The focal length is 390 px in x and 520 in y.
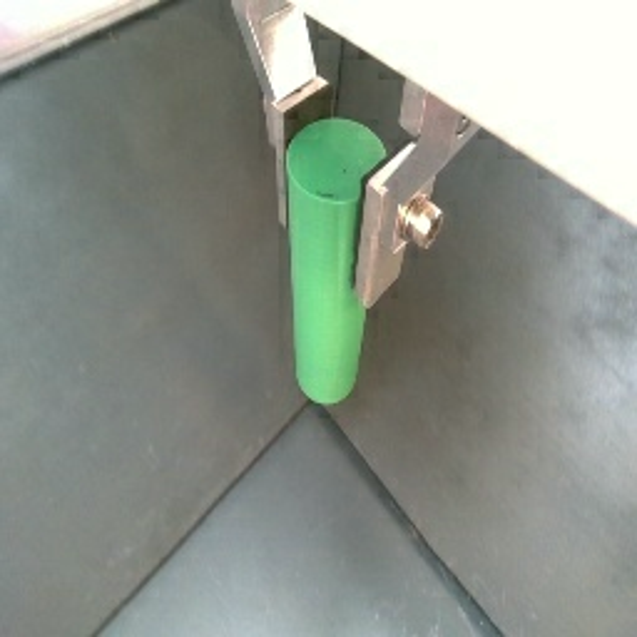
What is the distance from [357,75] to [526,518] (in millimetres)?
225

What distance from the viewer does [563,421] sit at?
20.4 centimetres

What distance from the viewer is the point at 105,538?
0.726ft

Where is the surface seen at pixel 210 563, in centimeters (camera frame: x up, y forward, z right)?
(-11.4, 24.4, -6.3)

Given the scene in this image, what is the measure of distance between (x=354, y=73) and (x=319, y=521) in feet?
0.729

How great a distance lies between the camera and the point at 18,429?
0.197 meters

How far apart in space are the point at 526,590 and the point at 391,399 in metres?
0.106

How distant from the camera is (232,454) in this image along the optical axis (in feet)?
0.845

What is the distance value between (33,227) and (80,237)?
0.069 ft

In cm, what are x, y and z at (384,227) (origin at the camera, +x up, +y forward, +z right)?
(2.1, 11.6, 2.2)

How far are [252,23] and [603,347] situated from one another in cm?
20.0

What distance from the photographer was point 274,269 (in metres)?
0.265

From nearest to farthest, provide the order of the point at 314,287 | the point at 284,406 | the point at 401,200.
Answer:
the point at 401,200, the point at 314,287, the point at 284,406

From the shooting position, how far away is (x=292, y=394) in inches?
10.95

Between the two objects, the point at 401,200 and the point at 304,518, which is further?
the point at 304,518

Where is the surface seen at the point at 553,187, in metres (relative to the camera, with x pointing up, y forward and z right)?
(0.054, 0.209, 0.132)

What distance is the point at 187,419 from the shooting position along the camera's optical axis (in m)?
0.241

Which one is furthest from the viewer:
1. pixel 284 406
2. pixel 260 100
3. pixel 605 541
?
pixel 284 406

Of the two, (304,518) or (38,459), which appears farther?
(304,518)

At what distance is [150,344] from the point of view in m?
0.227

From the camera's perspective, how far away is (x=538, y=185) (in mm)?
213

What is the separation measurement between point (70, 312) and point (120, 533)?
0.100 metres

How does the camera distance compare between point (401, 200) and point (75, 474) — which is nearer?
point (401, 200)
